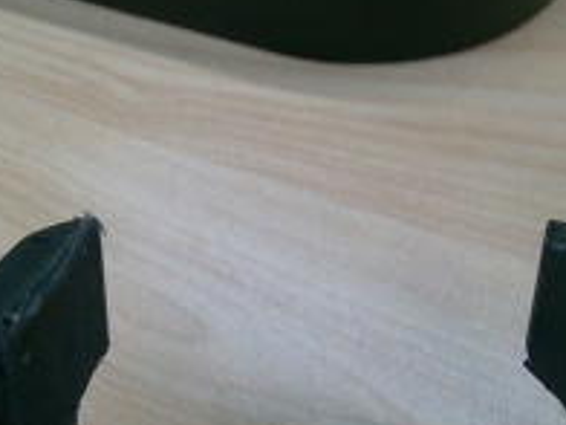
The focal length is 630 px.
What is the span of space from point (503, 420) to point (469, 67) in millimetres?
108

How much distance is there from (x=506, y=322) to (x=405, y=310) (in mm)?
22

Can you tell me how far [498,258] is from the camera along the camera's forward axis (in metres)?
0.150

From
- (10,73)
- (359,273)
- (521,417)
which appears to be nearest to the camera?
(521,417)

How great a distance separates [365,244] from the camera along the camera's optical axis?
6.08 inches

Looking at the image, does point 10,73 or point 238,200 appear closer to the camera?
point 238,200

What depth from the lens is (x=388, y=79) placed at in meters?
0.191

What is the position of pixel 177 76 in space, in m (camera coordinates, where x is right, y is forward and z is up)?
(-0.033, 0.196, 0.042)

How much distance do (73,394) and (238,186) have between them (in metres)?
0.092

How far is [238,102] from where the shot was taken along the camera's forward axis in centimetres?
18.7

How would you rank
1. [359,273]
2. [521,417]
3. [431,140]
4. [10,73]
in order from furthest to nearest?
[10,73] → [431,140] → [359,273] → [521,417]

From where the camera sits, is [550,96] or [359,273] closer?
[359,273]

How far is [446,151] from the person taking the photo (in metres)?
0.172

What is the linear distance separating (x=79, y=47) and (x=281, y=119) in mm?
77

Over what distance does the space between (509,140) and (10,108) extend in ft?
0.482

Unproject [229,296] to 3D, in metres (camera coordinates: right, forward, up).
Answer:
(-0.013, 0.147, -0.020)

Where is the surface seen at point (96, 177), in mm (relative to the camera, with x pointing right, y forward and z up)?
(-51, 172, 9)

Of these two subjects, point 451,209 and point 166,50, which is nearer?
point 451,209

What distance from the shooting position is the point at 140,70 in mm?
199

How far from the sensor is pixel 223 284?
149 millimetres

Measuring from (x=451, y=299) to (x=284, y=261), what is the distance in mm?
40

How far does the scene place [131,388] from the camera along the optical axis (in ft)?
0.439

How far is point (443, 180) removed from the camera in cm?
16.6
